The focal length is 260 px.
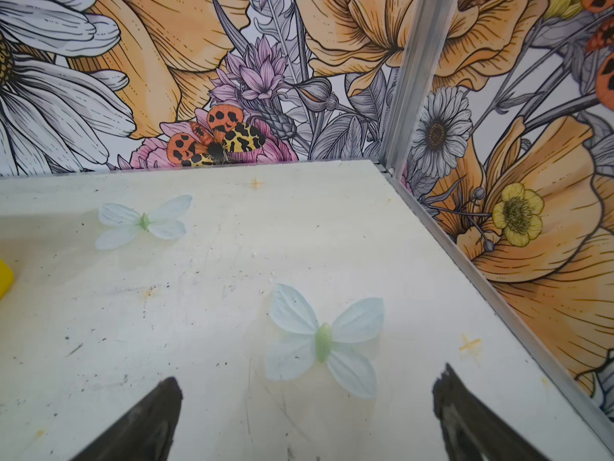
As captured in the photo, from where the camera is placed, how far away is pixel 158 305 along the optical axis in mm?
221

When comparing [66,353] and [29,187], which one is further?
[29,187]

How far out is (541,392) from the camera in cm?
19.0

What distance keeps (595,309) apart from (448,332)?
13.7cm

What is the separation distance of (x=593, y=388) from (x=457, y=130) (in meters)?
0.30

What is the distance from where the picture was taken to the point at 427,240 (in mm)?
300

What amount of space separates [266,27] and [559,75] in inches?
12.92

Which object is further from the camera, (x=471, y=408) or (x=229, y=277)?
(x=229, y=277)

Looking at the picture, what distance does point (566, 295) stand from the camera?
24.5 cm

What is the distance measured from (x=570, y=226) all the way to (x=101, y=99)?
0.56 metres

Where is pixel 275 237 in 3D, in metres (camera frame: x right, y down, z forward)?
(-0.036, 0.008, 0.289)

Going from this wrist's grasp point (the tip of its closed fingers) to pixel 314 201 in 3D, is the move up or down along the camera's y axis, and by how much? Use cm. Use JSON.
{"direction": "up", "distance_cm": 8.9}

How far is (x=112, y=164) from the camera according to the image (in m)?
0.41

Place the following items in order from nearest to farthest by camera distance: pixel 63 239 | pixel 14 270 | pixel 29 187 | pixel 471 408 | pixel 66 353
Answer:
pixel 471 408 < pixel 66 353 < pixel 14 270 < pixel 63 239 < pixel 29 187

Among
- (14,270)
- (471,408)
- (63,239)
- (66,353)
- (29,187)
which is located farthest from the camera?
(29,187)

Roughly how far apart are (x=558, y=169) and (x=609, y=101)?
0.06 metres

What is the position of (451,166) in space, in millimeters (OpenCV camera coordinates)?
(207, -85, 371)

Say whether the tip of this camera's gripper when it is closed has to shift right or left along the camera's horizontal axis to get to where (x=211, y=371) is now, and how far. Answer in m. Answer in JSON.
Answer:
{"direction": "left", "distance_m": 0.069}

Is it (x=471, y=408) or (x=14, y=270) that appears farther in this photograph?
(x=14, y=270)

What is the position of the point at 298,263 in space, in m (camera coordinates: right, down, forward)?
(-0.009, 0.033, 0.264)

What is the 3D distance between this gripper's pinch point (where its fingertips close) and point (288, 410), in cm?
9.9

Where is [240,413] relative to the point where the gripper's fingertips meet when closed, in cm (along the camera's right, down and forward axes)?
(-4.4, 6.0, 7.5)

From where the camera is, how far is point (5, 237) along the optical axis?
26.8cm

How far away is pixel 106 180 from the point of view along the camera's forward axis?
0.35 metres

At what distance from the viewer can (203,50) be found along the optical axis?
13.77 inches

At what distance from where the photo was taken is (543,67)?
25.2 centimetres

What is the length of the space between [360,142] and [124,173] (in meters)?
0.38
